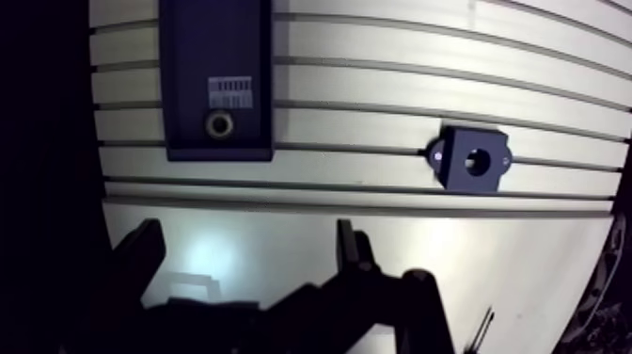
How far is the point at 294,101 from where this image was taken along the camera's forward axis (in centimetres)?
40.7

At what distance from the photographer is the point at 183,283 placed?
19.06 inches

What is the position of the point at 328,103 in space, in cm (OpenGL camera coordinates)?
(1.9, 9.6, -40.8)

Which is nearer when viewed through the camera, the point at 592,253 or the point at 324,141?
the point at 324,141

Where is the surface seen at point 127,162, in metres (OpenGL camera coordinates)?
(-0.243, 0.032, -0.429)

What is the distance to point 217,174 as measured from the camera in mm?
434

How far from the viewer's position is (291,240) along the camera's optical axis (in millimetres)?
456

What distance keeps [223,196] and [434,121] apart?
275mm

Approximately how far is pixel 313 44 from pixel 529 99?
281mm

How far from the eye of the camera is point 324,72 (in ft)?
1.28

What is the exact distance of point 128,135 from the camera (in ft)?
1.36

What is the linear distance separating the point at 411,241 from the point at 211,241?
26.2cm

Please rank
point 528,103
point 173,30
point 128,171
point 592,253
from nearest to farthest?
point 173,30
point 528,103
point 128,171
point 592,253

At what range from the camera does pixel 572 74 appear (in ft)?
1.24

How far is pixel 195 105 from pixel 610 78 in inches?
22.62

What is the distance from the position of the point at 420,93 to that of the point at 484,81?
88 millimetres

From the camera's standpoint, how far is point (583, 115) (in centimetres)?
39.7

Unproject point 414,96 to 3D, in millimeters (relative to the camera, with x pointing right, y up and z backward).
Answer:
(118, 104, -397)

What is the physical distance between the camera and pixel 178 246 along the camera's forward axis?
0.46m

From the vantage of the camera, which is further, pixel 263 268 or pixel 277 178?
pixel 263 268

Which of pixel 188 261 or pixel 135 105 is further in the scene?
pixel 188 261

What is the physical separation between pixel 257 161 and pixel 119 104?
0.20 m

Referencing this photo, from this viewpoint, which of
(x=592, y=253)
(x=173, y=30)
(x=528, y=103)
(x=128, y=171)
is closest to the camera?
(x=173, y=30)
